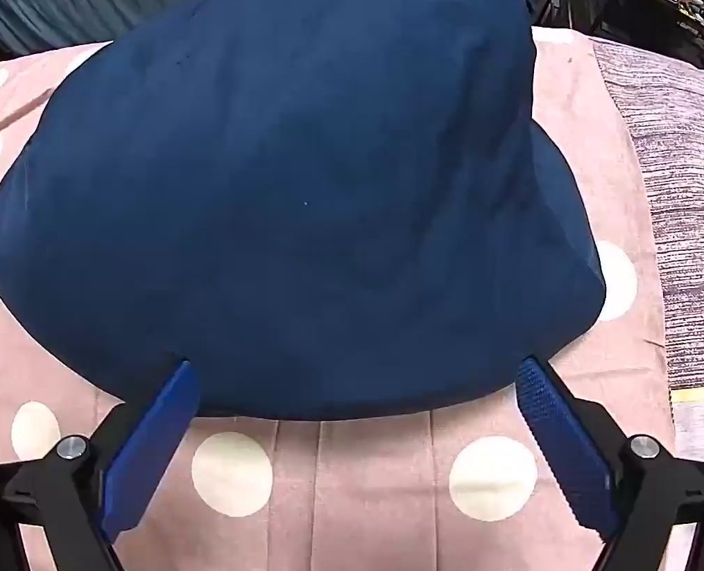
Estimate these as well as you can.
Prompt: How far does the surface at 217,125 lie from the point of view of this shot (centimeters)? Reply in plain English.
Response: The surface at 217,125 appears at a camera distance of 16.8 centimeters.

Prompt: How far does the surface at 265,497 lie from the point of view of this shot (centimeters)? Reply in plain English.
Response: The surface at 265,497 appears at a camera distance of 31.3 centimeters.

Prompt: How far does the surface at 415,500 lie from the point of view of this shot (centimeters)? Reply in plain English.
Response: The surface at 415,500 appears at a camera distance of 30.5 centimeters.

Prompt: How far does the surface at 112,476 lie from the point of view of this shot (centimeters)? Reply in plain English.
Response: The surface at 112,476 appears at a camera distance of 7.0 centimeters.

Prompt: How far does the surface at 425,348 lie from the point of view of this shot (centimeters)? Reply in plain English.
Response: The surface at 425,348 appears at a camera distance of 22.0 centimeters.

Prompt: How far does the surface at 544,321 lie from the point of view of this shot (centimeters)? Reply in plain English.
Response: The surface at 544,321 appears at a camera distance of 25.6 centimeters.

